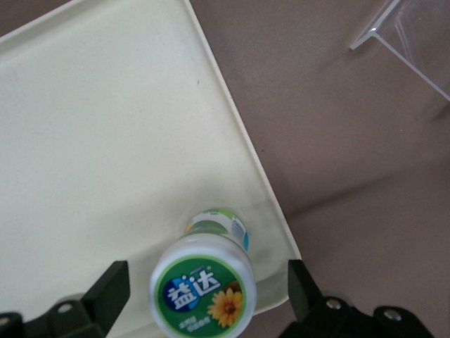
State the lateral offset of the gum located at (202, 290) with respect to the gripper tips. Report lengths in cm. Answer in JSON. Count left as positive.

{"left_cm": 0.3}

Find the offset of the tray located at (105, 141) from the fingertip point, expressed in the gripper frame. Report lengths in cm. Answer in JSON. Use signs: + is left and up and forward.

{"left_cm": 8.6, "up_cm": 6.8, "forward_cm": 6.5}

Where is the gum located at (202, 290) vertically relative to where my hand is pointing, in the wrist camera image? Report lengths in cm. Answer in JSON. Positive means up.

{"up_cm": -0.5}

